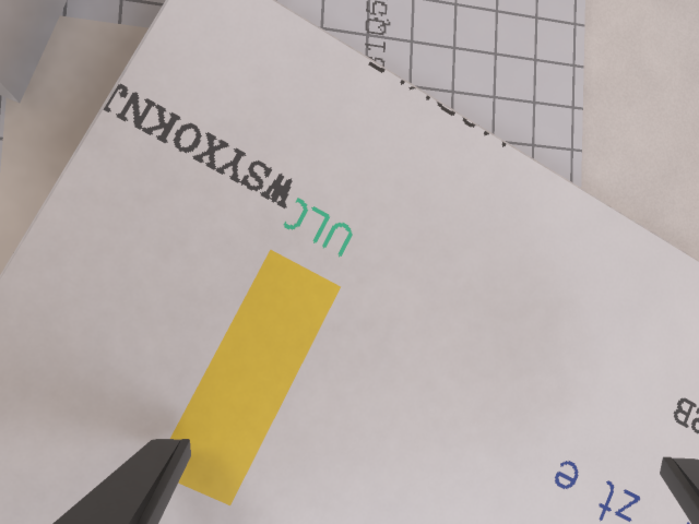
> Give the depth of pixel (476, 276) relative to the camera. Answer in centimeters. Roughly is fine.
about 16 centimeters
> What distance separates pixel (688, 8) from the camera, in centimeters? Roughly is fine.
about 21 centimeters
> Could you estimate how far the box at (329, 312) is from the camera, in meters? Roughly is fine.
about 0.15 meters
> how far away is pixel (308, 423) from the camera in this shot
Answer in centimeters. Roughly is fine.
about 15 centimeters
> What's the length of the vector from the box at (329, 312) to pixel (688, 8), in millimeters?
about 161 millimeters
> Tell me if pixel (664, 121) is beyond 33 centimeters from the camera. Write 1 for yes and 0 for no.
0
